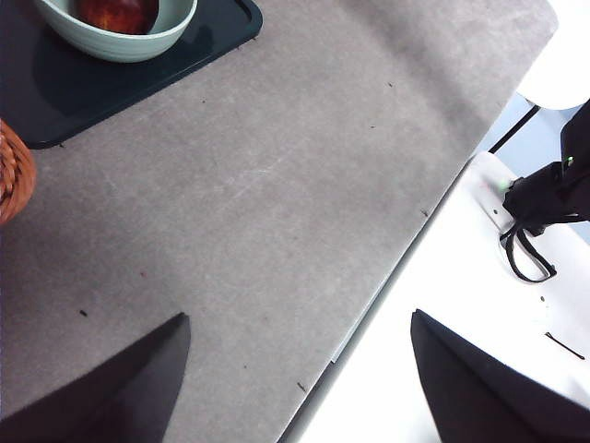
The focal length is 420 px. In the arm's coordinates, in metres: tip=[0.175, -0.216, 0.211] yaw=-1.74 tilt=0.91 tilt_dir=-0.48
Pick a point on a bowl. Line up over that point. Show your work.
Bowl: pixel (130, 42)
Spot straight below the gripper: (197, 393)
Offset right in the image ≈ -0.083 m
Offset up in the image ≈ 0.221 m
Image right, in the arm's axes = (cos(yaw), sin(yaw)) = (cos(-1.74), sin(-1.74)) = (-0.168, -0.986)
Image up, in the arm's axes = (-sin(yaw), cos(yaw)) = (0.986, -0.168)
Move = offset right * image right + offset up * image up = -0.083 * (-0.168, -0.986) + 0.221 * (0.986, -0.168) = (0.232, 0.045) m
New position = tip + move = (0.175, -0.216) + (0.232, 0.045) = (0.407, -0.171) m
Distance to move = sqrt(0.232^2 + 0.045^2) = 0.236 m
Lined up to begin with (within 0.02 m)? 0.236 >= 0.02, so no
